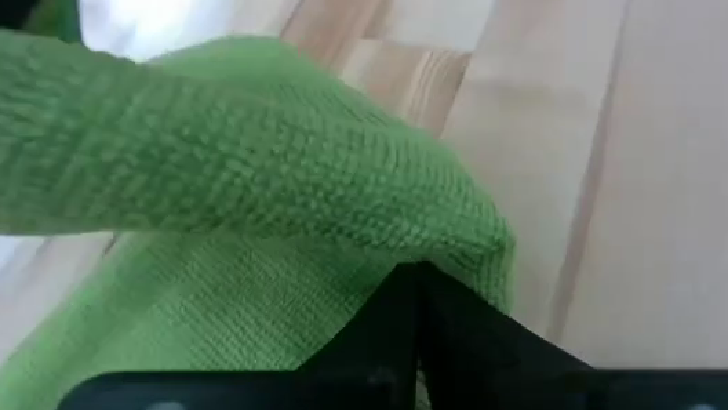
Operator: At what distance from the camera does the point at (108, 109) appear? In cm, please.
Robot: Looks like 6.7 centimetres.
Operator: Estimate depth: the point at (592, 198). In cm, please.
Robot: Close to 11.9 centimetres.
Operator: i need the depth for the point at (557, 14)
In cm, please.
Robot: The camera is 15.0 centimetres from the point at (557, 14).
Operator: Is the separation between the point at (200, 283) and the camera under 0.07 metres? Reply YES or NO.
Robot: NO
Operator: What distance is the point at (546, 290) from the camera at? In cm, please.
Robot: Somewhere near 11.2 centimetres.
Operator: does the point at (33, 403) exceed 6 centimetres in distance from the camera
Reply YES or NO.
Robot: YES
